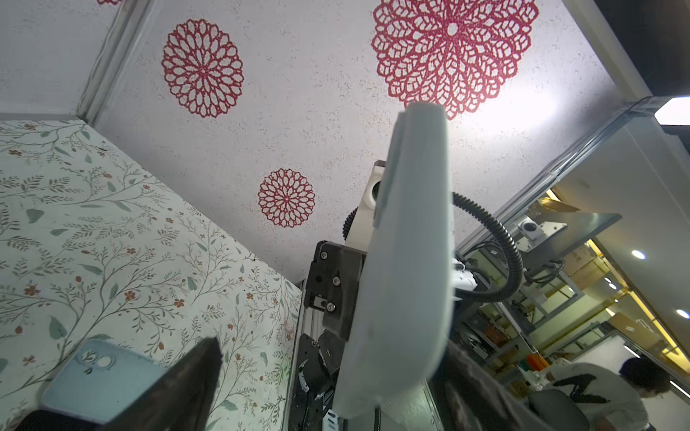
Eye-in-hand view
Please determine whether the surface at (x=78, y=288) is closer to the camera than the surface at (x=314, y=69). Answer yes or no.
yes
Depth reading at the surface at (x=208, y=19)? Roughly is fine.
58 cm, roughly.
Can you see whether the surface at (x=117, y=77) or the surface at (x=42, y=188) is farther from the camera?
The surface at (x=117, y=77) is further away.
